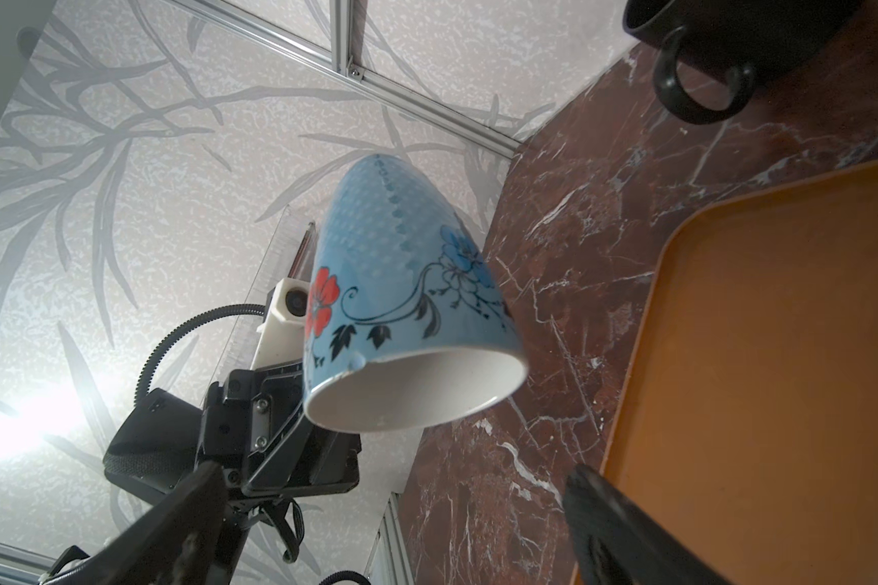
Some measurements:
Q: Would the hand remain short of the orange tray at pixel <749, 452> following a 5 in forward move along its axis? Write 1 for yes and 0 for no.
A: 0
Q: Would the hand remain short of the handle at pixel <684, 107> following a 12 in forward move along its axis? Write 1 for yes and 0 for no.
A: 0
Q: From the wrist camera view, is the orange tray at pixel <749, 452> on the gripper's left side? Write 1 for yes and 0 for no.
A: 0
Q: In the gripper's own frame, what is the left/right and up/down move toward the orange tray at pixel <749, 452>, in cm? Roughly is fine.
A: right: 19; down: 7
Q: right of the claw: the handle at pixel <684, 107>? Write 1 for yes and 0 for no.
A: 1
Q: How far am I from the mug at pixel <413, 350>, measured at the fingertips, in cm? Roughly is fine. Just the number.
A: 3
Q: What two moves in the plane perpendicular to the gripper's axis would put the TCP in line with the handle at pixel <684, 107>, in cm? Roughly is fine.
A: right: 20; up: 8
